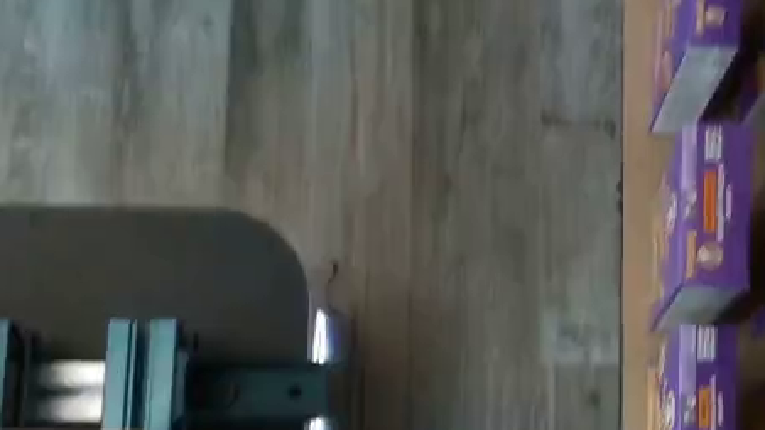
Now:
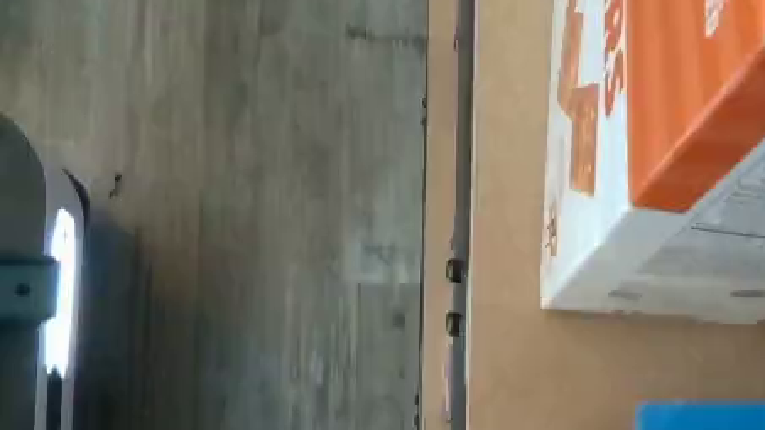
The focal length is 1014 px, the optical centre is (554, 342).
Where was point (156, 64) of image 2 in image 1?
[368, 161]
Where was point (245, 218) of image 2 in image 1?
[450, 303]
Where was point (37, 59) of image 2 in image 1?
[261, 159]
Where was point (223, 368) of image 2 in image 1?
out of view
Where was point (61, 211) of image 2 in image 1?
[317, 316]
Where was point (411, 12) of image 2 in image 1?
[603, 101]
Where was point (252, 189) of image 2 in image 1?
[456, 276]
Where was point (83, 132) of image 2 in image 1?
[303, 226]
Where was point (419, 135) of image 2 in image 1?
[612, 220]
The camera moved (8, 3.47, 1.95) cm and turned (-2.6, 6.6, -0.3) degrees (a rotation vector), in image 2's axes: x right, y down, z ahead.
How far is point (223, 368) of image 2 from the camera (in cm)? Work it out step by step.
Match in image 1: out of view, so can't triangulate
Estimated depth ≈ 100.9 cm
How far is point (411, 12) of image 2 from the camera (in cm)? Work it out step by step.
Match in image 1: (603, 101)
Lens distortion: small
With the camera's turn undone = (603, 101) rotated by (2.6, -6.6, 0.3) degrees = (487, 51)
Disparity in x = 487 - 411 = 76 px
Pixels from centre = 487 - 554 = -67 px
Depth = (focal length · move right - pixels from centre · move ahead) / disparity = (1014 · 8 - (-67) · 1.95) / 76 = (8112 - (-130.65)) / 76 = 8242.65 / 76 = 108.5 cm
